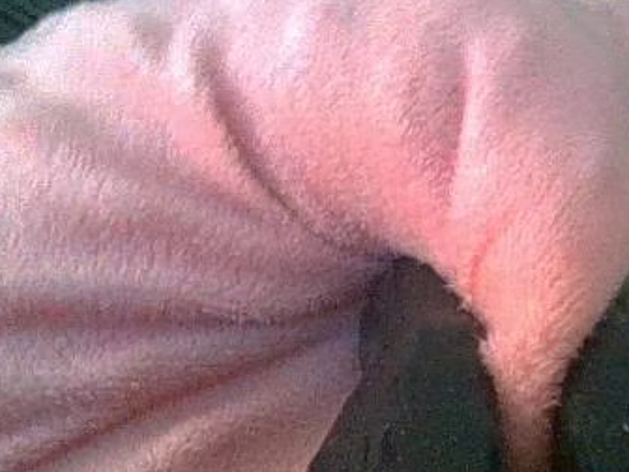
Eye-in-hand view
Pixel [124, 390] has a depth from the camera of 3.6 inches.
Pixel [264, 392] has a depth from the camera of 3.9 inches.
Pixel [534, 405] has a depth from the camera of 2.6 inches.
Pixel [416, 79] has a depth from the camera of 3.4 inches.
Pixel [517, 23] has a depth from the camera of 3.5 inches.
